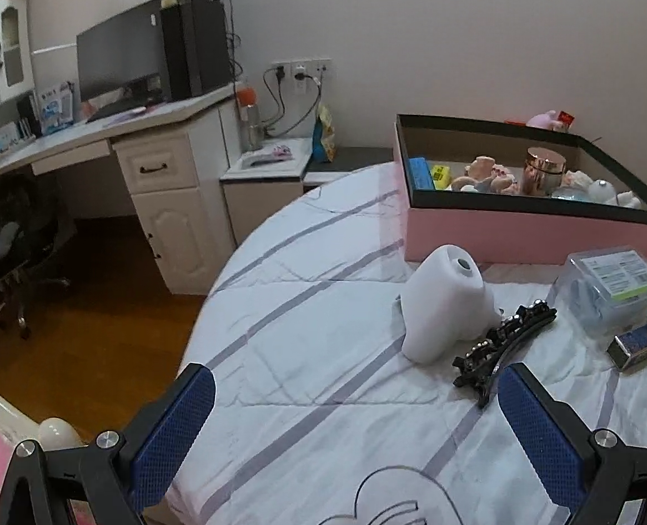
Does the gap between the lens and pixel (532, 353) exceed 3 inches? yes
Please report the distance between the lens and pixel (507, 90). Answer in inches. 44.0
Need to know if pixel (404, 393) is further from the camera than pixel (330, 215). no
how much further is pixel (384, 255) than pixel (285, 394) from the cam
Answer in inches. 3.6
For this image, determine the depth of pixel (636, 310). Answer in inches. 6.3
